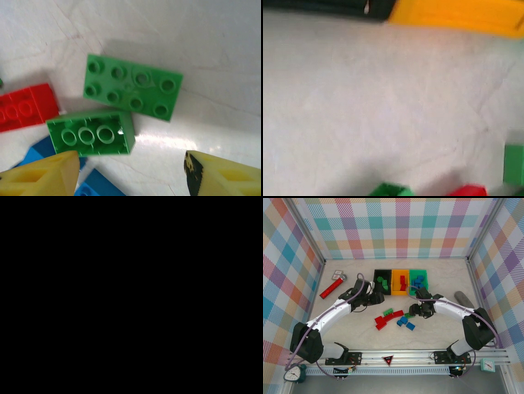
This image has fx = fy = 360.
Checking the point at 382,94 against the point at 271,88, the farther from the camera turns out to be the point at 382,94.
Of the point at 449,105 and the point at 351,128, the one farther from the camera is the point at 449,105.
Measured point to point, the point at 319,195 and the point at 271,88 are 2.7 in apart.
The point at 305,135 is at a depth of 8.5 in.
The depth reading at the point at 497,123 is 11.7 in.
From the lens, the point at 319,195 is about 8.5 in away.
